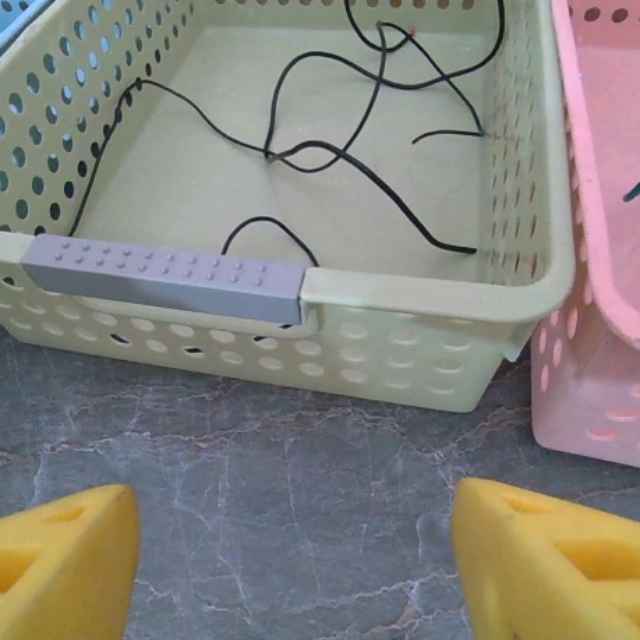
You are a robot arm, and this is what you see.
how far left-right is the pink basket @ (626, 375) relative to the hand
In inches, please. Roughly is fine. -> 3 inches to the right
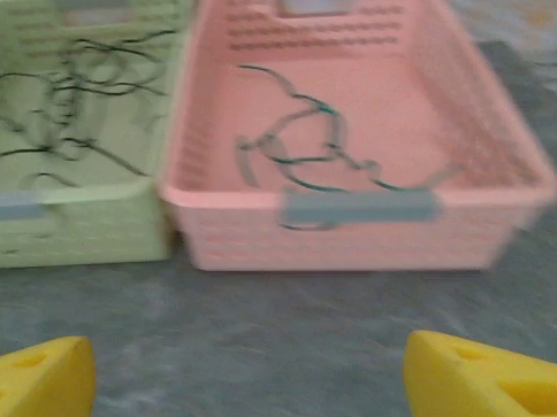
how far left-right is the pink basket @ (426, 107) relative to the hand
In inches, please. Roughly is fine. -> 6 inches to the right
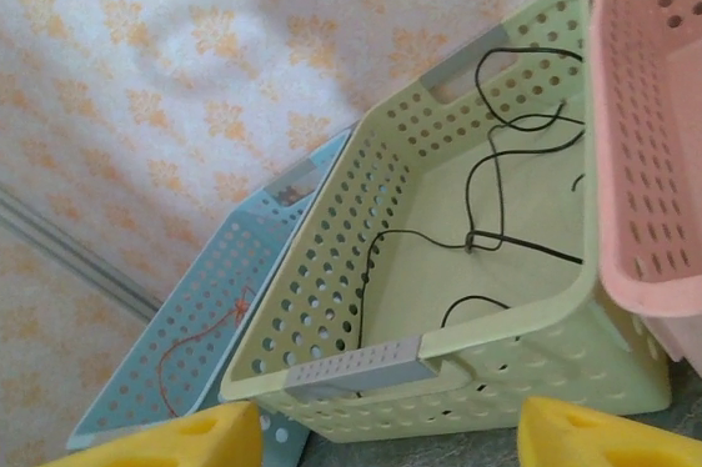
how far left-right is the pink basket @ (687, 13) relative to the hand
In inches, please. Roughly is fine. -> 8 inches to the right
